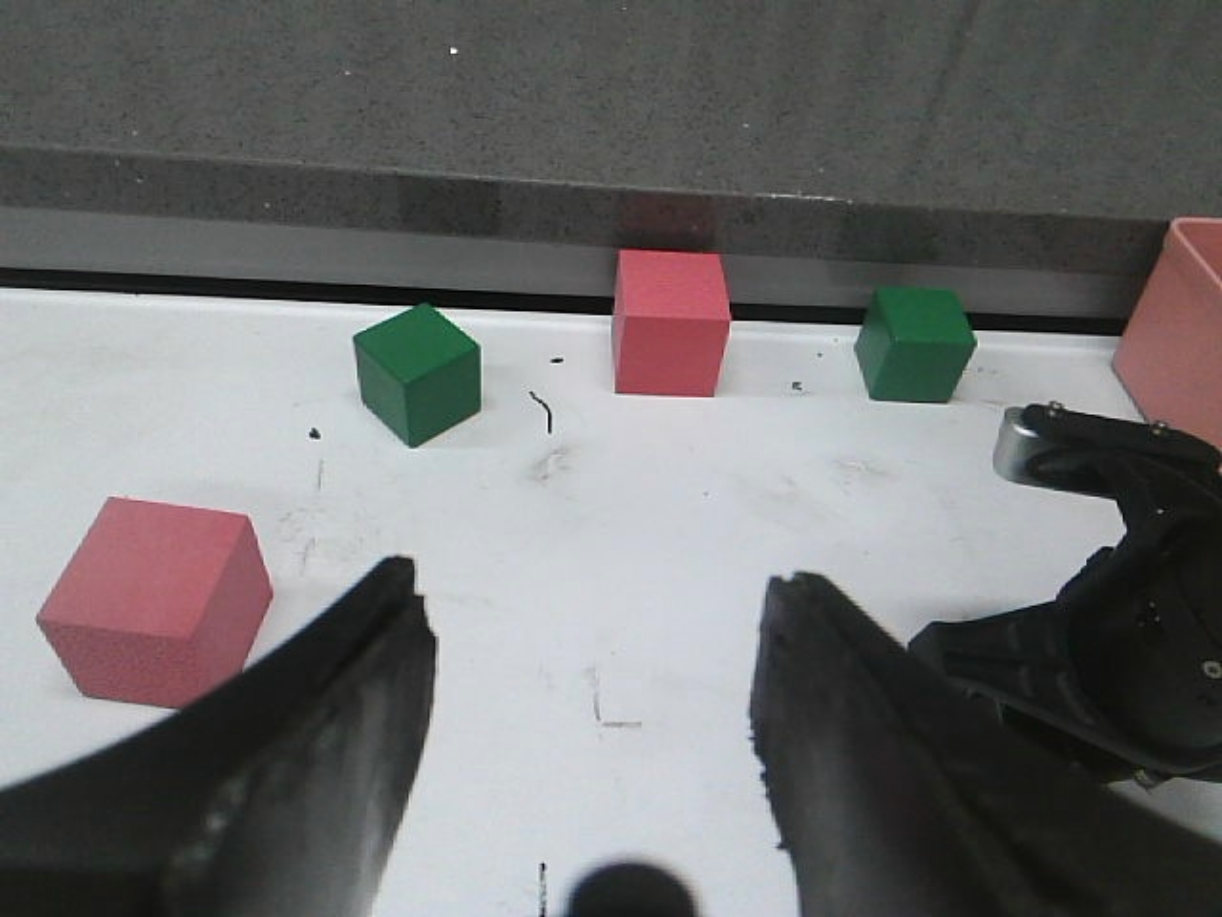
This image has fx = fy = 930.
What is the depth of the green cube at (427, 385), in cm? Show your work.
Real size ≈ 6.5 cm
Edges: (390, 319), (450, 426)
Size in pixels = √((450 - 390)² + (426 - 319)²) = 123 px
Depth = focal length · real size / size in pixels = 930 · 6.5 / 123 = 49.1 cm
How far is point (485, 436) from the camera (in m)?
0.512
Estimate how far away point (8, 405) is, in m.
0.498
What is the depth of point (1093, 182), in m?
0.575
